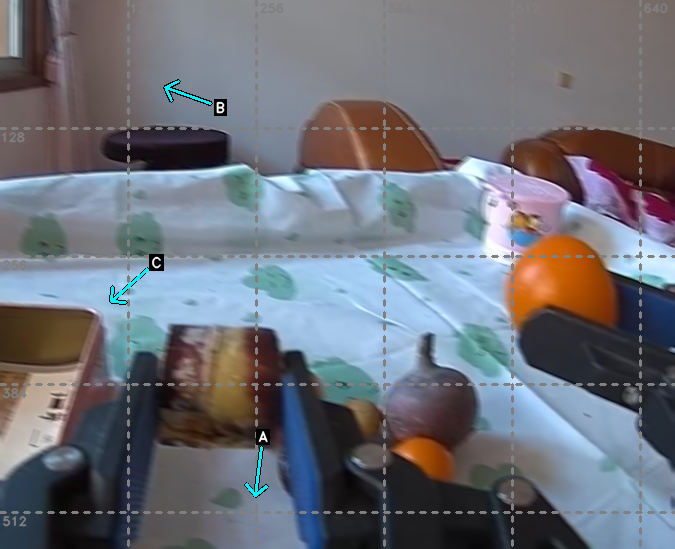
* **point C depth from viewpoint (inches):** 13.3
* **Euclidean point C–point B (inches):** 92.7
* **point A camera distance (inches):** 8.1
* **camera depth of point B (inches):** 91.9
